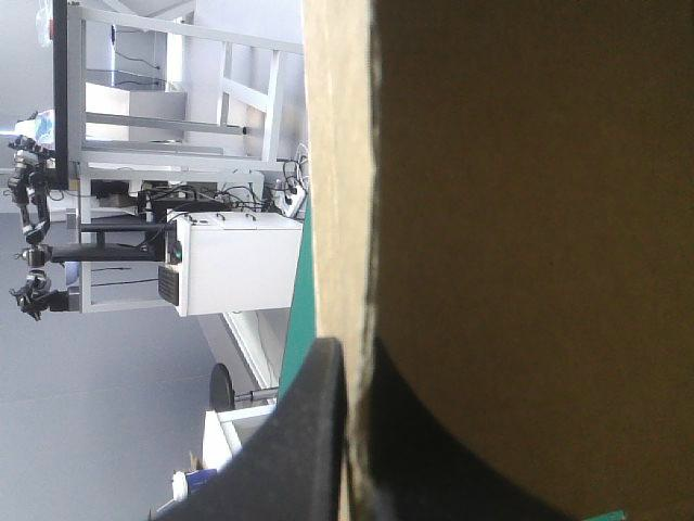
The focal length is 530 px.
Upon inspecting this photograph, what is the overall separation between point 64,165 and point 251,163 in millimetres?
828

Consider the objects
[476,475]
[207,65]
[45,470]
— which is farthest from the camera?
[207,65]

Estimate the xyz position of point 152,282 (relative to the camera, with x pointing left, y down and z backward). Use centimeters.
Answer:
(106.2, 27.5, -300.2)

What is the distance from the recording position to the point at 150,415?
2.837 metres

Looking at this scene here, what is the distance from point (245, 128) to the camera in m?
3.033

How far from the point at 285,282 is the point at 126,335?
155.7 centimetres

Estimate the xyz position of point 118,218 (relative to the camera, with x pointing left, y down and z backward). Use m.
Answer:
(1.059, -0.070, -2.549)

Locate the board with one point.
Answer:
[521, 217]

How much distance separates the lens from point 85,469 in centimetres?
245.9

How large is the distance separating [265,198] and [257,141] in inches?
13.07

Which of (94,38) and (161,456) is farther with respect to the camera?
(94,38)

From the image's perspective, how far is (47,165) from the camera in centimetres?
234.4

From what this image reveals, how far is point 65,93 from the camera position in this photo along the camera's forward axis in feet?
6.856

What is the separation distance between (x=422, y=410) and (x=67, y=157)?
2.480 meters

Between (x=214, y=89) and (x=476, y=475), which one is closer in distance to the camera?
(x=476, y=475)

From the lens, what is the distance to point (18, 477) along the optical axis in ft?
7.706

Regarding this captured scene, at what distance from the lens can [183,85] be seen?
385.5 centimetres

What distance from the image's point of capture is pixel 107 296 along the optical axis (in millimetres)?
2856
